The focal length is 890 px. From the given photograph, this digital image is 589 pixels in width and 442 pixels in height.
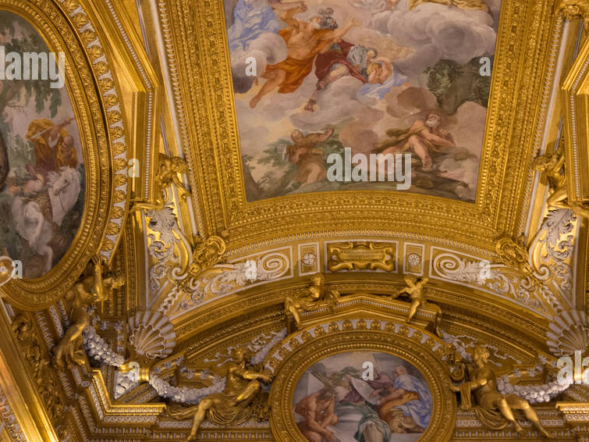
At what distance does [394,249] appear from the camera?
1476 centimetres

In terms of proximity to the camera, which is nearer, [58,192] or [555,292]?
[58,192]

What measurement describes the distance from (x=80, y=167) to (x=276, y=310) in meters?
4.31

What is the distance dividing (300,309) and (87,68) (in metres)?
4.95

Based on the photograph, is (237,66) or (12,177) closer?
(12,177)

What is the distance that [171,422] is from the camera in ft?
42.0

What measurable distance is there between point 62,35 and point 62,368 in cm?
425

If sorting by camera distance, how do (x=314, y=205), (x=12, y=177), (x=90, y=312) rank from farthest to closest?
(x=314, y=205) > (x=90, y=312) > (x=12, y=177)

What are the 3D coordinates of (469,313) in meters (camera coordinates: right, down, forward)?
(2.86, 1.52, 14.41)

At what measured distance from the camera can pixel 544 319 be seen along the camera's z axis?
45.2ft

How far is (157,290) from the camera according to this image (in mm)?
14053

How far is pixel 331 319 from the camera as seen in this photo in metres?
13.8

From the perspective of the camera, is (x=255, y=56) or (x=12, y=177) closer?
(x=12, y=177)

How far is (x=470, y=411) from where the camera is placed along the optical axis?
12.7 m

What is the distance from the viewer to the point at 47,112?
36.9 ft

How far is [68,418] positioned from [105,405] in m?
0.77

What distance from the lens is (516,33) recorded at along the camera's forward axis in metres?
12.4

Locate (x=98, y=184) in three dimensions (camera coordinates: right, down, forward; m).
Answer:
(-2.61, -0.49, 12.16)

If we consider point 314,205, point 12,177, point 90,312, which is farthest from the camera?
point 314,205

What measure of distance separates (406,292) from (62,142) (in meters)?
5.81

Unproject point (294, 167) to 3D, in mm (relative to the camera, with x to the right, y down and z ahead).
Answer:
(4, -864, 14389)

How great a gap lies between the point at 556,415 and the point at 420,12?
6071mm

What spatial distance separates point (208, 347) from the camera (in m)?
14.2
